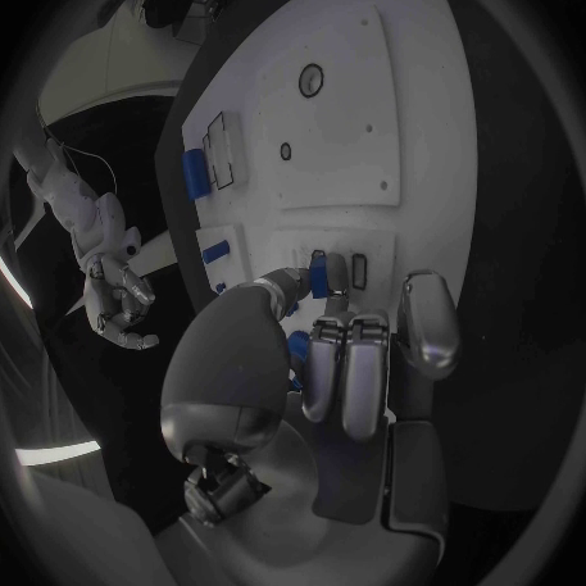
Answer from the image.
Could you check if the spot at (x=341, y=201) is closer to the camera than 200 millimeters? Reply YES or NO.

YES.

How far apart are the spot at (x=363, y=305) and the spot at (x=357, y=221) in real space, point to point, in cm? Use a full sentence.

Measured in 3D, the distance from the spot at (x=363, y=305) to the spot at (x=357, y=221) is 5.4 centimeters.

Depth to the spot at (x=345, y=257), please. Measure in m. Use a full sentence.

In this image, the depth of the spot at (x=345, y=257) is roughly 0.131 meters.

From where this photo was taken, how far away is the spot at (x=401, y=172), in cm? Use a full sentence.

The spot at (x=401, y=172) has a depth from the camera of 8.7 centimeters.

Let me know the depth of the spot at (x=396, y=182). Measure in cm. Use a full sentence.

Along the camera's viewing axis, the spot at (x=396, y=182) is 8.6 centimeters out.

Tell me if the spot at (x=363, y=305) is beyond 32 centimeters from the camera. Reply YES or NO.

NO.

